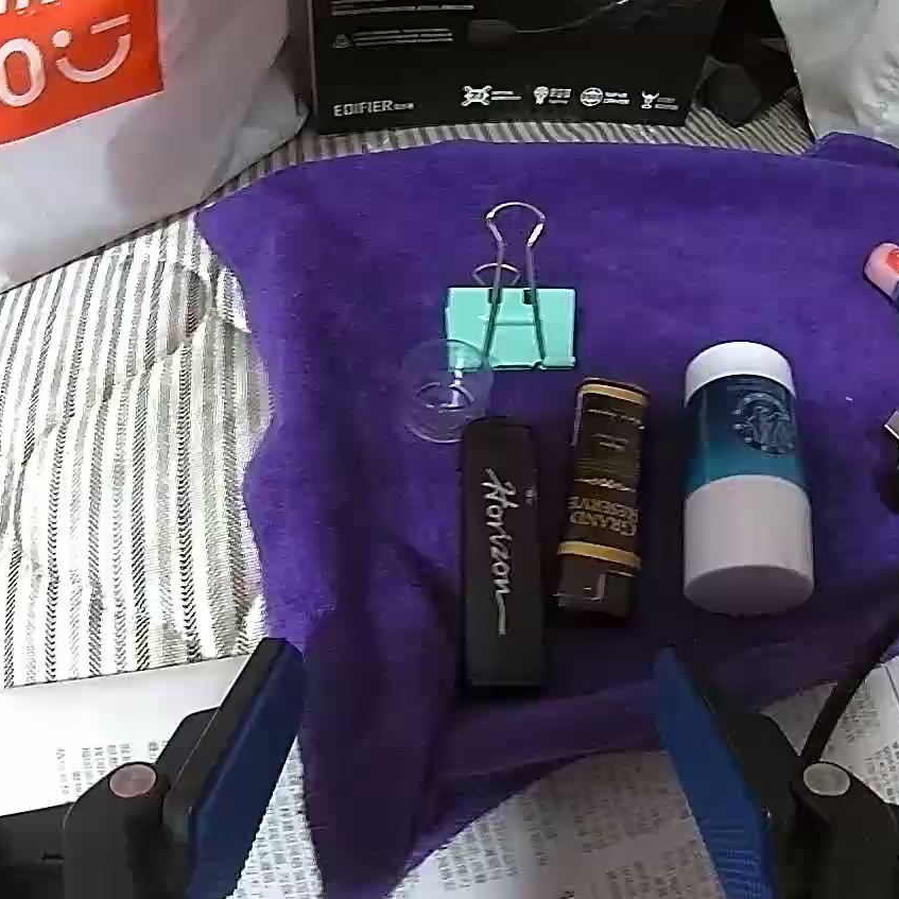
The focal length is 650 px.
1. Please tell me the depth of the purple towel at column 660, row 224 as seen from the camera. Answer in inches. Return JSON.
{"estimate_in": 9.9}
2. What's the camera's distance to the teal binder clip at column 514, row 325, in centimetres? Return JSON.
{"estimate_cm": 20.4}
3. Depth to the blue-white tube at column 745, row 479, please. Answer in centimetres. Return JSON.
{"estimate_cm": 15.8}
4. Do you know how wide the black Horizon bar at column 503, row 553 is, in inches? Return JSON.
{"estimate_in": 0.8}
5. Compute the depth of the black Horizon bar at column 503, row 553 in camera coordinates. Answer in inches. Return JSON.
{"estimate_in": 6.6}
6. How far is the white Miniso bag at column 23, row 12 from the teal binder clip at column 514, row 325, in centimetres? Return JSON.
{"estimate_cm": 19.4}
